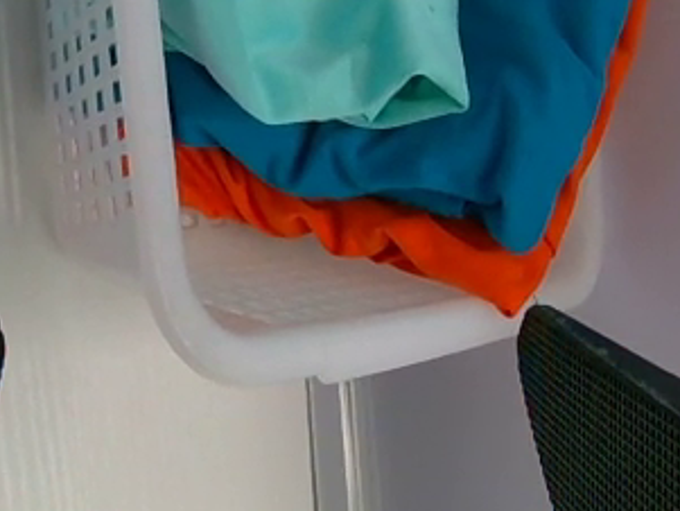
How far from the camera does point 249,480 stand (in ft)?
1.22

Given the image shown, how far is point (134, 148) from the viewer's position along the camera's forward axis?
0.700 feet

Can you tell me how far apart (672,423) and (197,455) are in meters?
0.28

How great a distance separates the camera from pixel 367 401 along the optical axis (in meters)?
0.46

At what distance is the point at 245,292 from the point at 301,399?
11.9 centimetres

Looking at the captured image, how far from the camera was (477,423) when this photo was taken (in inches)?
18.16

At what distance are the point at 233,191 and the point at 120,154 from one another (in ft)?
0.33

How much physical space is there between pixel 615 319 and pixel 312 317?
197mm

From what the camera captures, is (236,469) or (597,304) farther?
(597,304)

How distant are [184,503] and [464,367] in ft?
0.57

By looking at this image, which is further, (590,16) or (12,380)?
(590,16)

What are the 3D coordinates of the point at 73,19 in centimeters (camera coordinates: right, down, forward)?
(-8.3, -7.3, 26.5)

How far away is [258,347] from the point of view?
0.778 feet

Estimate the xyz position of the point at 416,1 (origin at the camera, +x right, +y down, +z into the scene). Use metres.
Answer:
(0.026, -0.086, 0.299)

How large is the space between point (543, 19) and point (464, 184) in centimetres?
7.0

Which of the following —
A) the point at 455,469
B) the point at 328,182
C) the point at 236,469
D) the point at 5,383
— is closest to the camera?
the point at 5,383

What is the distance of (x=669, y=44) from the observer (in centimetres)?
39.1

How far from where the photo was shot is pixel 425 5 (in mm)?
301

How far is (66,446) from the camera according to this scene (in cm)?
30.9

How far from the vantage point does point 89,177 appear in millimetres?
258

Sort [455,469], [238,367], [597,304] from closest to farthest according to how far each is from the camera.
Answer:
[238,367] → [597,304] → [455,469]

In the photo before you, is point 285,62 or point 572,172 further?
point 572,172

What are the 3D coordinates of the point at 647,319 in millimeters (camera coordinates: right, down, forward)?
(136, 28, 406)
